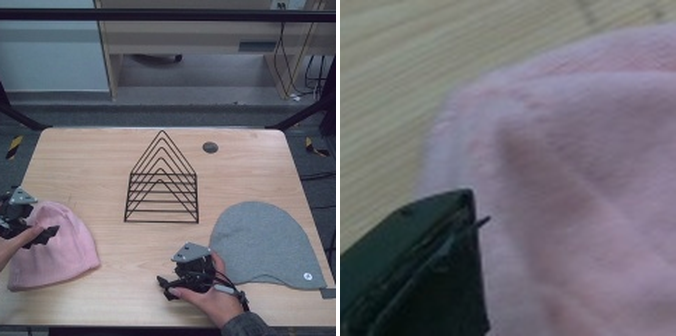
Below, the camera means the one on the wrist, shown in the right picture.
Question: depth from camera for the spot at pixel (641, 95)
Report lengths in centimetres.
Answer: 19.2 centimetres.

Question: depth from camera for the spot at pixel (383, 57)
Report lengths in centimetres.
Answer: 23.0 centimetres.

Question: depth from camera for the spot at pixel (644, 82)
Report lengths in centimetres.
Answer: 19.2 centimetres.

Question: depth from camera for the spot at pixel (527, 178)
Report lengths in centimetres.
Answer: 18.6 centimetres.

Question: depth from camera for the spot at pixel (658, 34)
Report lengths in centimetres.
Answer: 19.5 centimetres.

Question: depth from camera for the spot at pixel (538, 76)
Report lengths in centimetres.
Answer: 19.9 centimetres.

